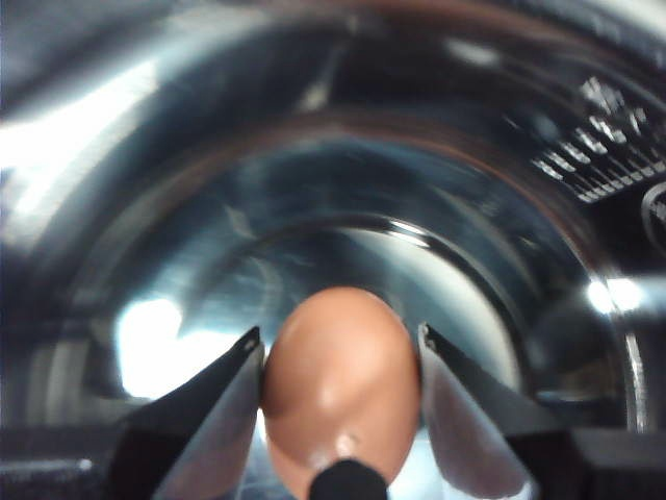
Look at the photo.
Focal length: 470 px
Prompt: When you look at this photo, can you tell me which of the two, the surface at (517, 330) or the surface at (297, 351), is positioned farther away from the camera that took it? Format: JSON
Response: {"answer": "surface at (517, 330)"}

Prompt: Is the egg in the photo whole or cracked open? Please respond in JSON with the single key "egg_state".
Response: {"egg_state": "whole"}

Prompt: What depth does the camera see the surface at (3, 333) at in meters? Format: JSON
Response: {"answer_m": 0.143}

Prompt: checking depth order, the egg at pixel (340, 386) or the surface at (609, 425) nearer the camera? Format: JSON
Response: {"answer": "egg at pixel (340, 386)"}

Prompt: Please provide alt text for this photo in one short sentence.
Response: A gripper holds a brown egg above the interior of a shiny metal container.

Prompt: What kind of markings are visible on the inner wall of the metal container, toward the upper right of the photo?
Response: Measurement-style lines and characters

